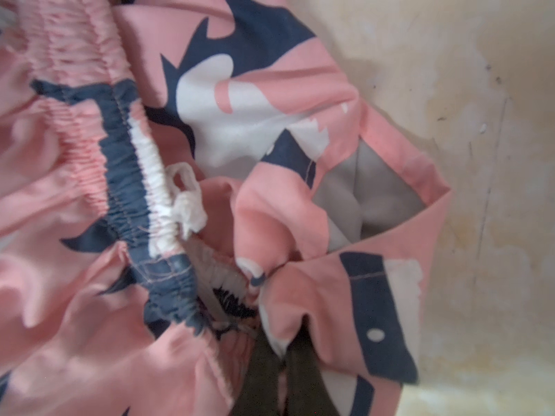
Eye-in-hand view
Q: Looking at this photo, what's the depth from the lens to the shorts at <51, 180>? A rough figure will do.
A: Maybe 85 mm.
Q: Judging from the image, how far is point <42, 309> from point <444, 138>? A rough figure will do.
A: It's about 166 mm.
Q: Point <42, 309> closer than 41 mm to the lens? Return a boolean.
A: false
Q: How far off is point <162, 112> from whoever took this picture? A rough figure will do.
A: Somewhere near 91 mm.
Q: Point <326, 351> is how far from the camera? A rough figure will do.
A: Maybe 73 mm.
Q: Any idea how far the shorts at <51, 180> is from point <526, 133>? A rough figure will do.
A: Just about 181 mm.
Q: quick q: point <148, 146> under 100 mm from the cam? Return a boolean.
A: true
